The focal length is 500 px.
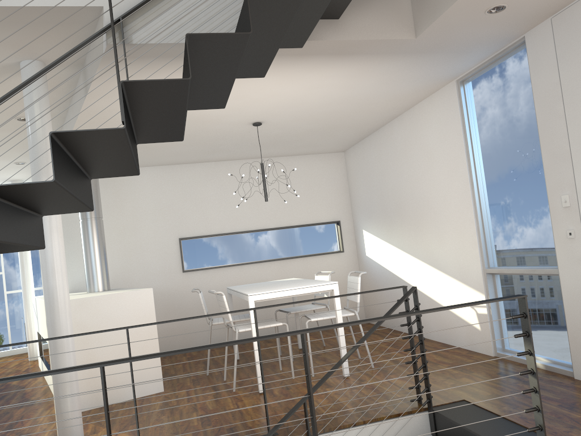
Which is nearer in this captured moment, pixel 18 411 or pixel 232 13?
pixel 232 13

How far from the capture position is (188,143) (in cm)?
502

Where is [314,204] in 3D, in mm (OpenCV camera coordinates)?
(305, -335, 6367)

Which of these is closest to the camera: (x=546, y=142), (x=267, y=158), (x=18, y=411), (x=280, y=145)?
(x=546, y=142)

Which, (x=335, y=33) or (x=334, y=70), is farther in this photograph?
(x=334, y=70)

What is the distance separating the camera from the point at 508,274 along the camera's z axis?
148 inches

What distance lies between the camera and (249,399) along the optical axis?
3.56m

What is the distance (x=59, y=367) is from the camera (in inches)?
122

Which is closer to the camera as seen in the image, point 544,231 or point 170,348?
point 544,231

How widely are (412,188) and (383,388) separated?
2135 millimetres

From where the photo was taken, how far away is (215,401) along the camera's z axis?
3.62 m

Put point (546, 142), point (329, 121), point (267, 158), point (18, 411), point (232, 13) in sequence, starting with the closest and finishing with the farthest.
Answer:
point (232, 13) < point (546, 142) < point (18, 411) < point (329, 121) < point (267, 158)

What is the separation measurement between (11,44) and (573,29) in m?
3.24

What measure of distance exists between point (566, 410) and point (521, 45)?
2.28m

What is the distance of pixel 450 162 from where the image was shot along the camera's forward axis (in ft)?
13.7

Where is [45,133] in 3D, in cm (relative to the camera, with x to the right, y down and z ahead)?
(-155, -62, 319)

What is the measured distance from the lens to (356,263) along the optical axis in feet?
21.1

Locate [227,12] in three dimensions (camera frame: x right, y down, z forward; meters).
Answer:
(-0.35, -1.22, 2.81)

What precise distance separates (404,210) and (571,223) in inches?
84.1

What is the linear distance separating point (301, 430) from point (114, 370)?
181 centimetres

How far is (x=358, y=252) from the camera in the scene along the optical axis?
6.41m

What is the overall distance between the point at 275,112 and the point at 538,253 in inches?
91.8

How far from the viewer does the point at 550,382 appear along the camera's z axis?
3116 millimetres
